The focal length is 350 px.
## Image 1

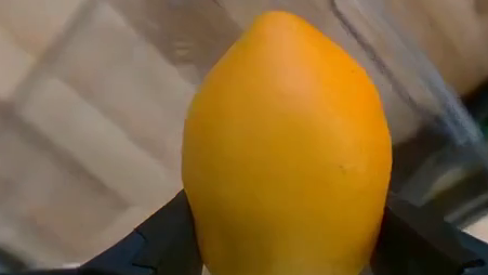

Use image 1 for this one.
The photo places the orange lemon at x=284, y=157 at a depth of 7.3 cm.
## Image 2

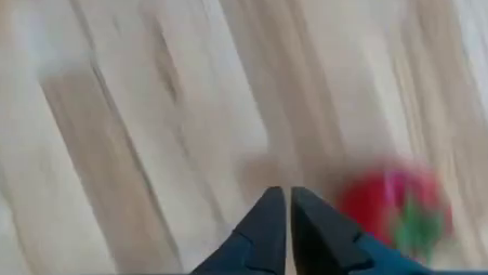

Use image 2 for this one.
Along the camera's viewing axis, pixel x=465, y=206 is 26.1 cm out.
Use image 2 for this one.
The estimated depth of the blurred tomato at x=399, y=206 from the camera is 20.2 cm.
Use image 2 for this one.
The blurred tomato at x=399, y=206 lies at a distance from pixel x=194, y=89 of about 15.3 cm.
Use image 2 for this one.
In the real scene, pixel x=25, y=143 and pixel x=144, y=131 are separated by 7.9 cm, point to point.
